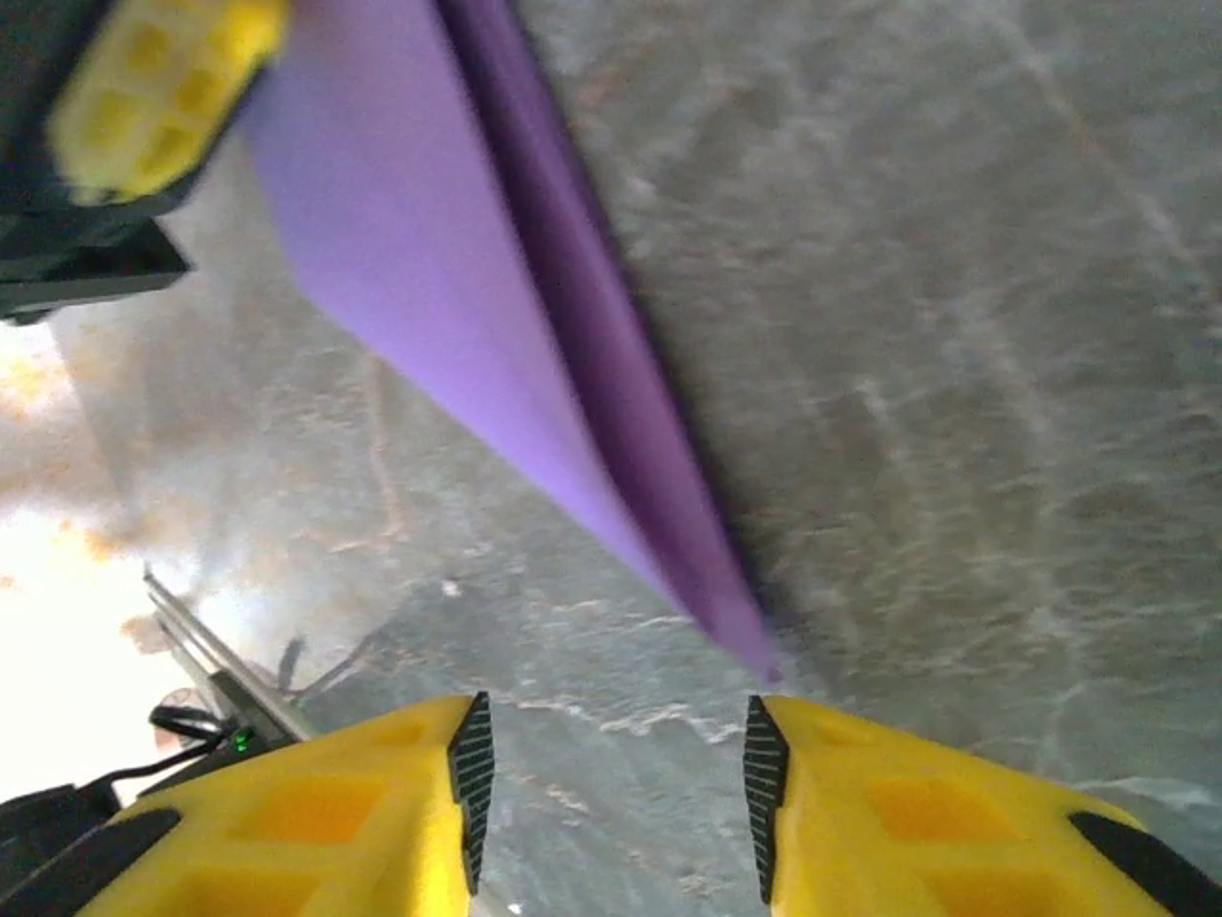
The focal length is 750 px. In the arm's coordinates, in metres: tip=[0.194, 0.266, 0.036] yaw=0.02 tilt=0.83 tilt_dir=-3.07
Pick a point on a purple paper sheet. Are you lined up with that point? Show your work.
Purple paper sheet: pixel (440, 218)
Going straight down, the gripper lands at: (724, 657)
Error right in the image ~ -0.062 m
Error up in the image ~ 0.052 m
Image right, in the arm's axes = (cos(yaw), sin(yaw)) = (cos(0.02), sin(0.02)) = (1.000, 0.020)
Image up, in the arm's axes = (-sin(yaw), cos(yaw)) = (-0.020, 1.000)
Move = error right * image right + error up * image up = -0.062 * (1.000, 0.020) + 0.052 * (-0.020, 1.000) = (-0.063, 0.051) m
Target = tip + move = (0.194, 0.266) + (-0.063, 0.051) = (0.131, 0.317) m
Distance to move = sqrt((-0.063)**2 + 0.051**2) = 0.081 m
Lined up (within 0.02 m)? 0.081 >= 0.02, so no
